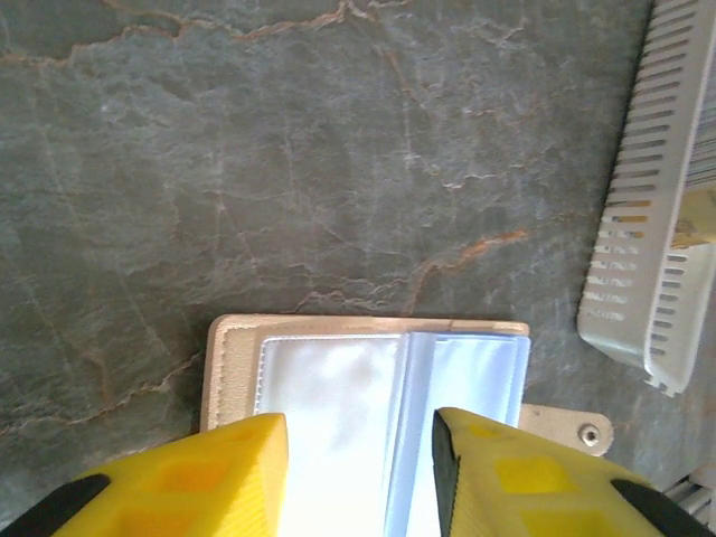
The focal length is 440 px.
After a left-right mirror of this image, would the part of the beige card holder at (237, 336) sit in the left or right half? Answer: Right.
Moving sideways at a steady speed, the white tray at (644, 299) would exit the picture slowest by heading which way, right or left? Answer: Left.
